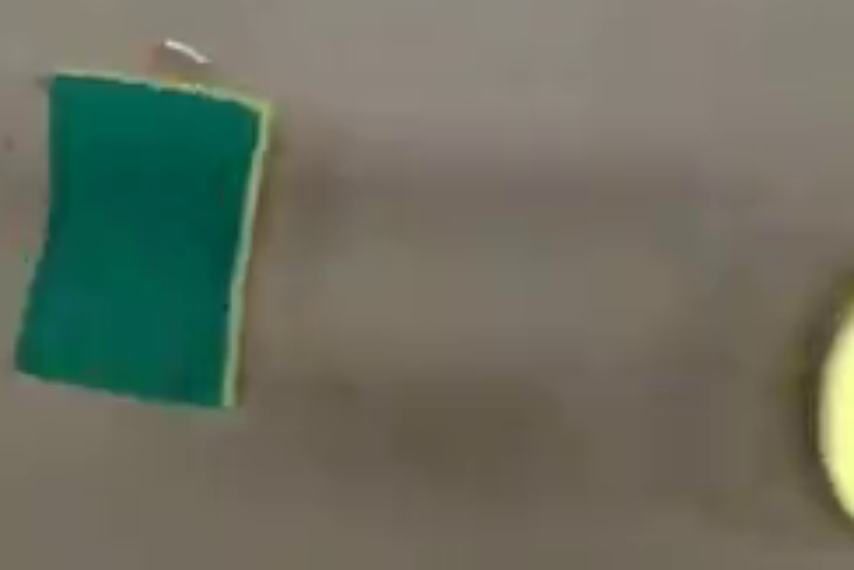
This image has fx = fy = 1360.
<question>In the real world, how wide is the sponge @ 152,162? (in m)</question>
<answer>0.068</answer>
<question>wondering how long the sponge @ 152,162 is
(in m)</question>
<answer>0.107</answer>
